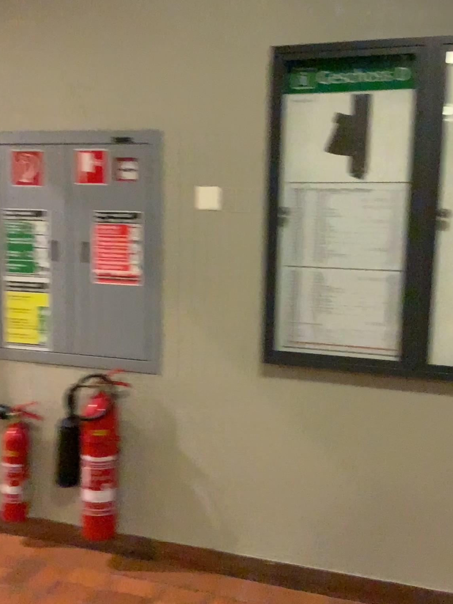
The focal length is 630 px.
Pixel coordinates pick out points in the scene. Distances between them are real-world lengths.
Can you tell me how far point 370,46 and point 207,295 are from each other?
3.46 ft

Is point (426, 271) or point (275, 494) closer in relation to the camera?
point (426, 271)

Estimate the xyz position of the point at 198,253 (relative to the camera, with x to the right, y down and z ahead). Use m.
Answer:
(-0.11, -0.19, 2.43)

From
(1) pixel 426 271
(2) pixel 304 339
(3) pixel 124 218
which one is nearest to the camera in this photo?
(1) pixel 426 271

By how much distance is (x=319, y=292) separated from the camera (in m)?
2.30

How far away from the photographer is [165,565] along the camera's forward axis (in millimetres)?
2548

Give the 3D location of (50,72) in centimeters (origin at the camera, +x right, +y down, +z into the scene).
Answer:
(-71, -92, 251)

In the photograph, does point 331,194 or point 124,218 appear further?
point 124,218

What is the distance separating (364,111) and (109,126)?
97 centimetres

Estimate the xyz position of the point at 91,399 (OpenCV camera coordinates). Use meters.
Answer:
(-0.55, 0.39, 2.56)

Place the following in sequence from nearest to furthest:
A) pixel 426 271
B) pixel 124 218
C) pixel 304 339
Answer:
pixel 426 271, pixel 304 339, pixel 124 218

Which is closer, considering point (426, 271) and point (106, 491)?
point (426, 271)

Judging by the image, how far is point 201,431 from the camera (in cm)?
251

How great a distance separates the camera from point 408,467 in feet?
7.48

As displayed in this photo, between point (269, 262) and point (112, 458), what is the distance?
41.1 inches

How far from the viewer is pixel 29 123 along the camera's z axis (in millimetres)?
2558

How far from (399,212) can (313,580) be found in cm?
141

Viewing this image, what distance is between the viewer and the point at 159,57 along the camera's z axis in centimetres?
238

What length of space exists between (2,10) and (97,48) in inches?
18.2

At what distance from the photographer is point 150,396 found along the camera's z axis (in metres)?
2.56

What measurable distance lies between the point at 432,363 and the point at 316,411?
454 millimetres

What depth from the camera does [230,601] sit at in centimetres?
234

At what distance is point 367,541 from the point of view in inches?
92.6
